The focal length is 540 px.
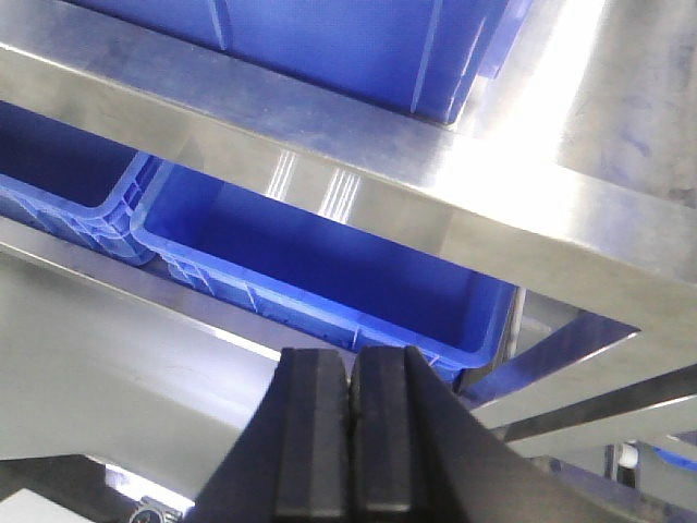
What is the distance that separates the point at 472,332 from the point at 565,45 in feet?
1.258

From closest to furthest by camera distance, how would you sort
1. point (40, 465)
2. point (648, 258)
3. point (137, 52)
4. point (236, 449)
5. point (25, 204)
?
point (236, 449) < point (648, 258) < point (137, 52) < point (25, 204) < point (40, 465)

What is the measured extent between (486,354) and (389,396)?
476 millimetres

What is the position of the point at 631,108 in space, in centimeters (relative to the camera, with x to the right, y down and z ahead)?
(14.9, -7.1, 28.5)

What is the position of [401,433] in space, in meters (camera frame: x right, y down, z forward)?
(0.009, 0.032, 0.093)

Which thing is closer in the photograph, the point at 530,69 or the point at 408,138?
the point at 408,138

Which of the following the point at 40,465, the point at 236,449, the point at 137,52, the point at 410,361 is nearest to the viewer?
the point at 236,449

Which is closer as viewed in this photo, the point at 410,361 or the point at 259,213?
the point at 410,361

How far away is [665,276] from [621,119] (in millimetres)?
95

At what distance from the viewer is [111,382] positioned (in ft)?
3.283

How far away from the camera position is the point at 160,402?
3.255 ft

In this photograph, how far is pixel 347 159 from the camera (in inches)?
9.74

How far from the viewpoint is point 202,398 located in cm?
100.0

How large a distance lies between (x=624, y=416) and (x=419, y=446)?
1.142 feet

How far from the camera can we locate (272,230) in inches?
29.97

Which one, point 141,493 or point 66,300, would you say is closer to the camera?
point 141,493

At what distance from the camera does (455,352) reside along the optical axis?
55.1cm

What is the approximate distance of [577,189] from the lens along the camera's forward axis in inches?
9.65

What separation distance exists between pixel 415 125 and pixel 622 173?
106 mm

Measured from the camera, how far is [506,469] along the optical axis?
0.247 feet

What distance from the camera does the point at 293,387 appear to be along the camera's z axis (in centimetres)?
10.2

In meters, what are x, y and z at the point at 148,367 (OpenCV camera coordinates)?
(-0.370, 0.230, 1.015)

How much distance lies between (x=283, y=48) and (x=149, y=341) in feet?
2.921
